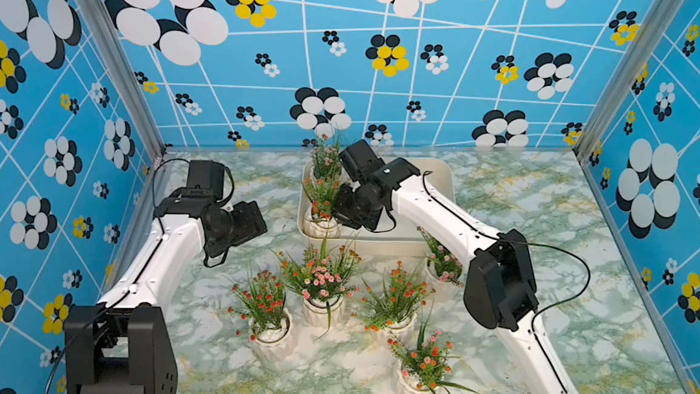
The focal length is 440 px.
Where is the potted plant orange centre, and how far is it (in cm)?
(394, 308), 82.0 cm
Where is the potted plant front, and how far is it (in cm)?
(424, 367), 70.7 cm
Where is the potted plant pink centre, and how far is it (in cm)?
(321, 277), 80.8 cm
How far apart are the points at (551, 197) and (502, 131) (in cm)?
22.6
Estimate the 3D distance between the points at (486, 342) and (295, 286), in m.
0.403
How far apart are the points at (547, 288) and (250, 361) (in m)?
0.646
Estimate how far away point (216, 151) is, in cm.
124.1
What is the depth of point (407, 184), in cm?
72.4
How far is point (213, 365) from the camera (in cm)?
86.9
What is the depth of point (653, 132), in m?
0.993
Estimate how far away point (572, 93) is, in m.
1.125
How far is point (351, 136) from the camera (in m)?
1.217
